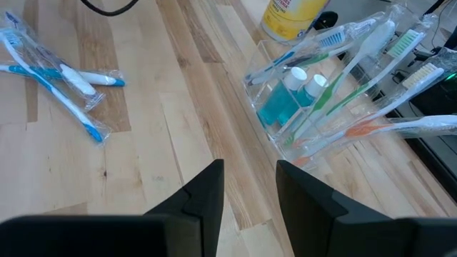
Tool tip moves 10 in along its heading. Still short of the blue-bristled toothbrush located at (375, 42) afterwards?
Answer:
no
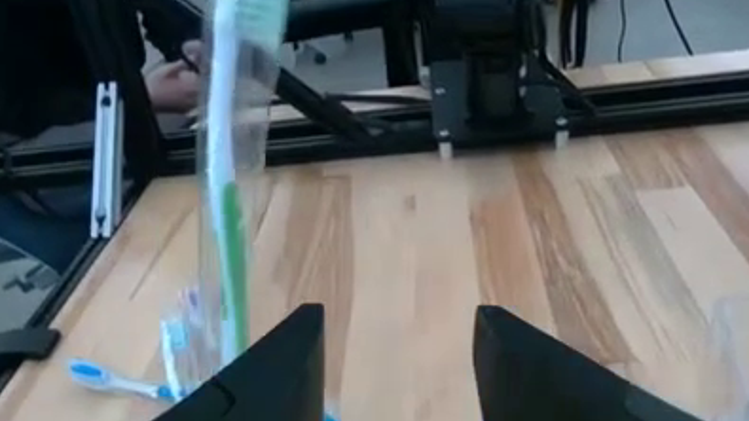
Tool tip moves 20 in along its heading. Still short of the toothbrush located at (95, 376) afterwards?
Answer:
no
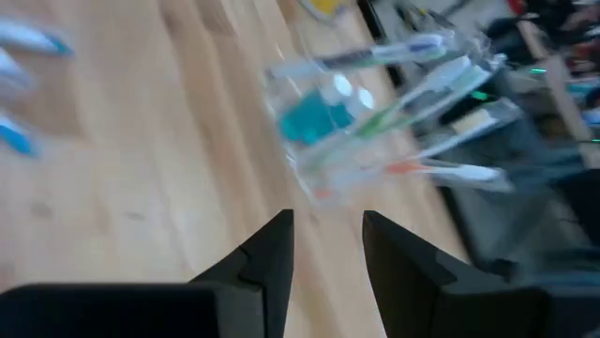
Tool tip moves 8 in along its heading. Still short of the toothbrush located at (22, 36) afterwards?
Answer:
no
